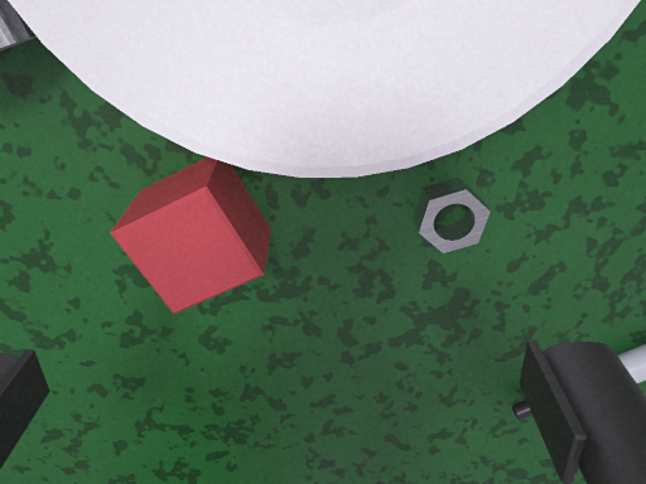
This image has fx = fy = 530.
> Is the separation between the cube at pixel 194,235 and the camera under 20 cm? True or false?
true
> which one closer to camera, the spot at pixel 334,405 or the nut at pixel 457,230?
the nut at pixel 457,230
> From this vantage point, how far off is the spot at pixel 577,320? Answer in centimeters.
19.3 cm
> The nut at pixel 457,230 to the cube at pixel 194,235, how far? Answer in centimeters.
8.2 cm
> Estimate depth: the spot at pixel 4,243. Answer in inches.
6.8 in
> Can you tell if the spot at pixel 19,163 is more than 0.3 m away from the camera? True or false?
false
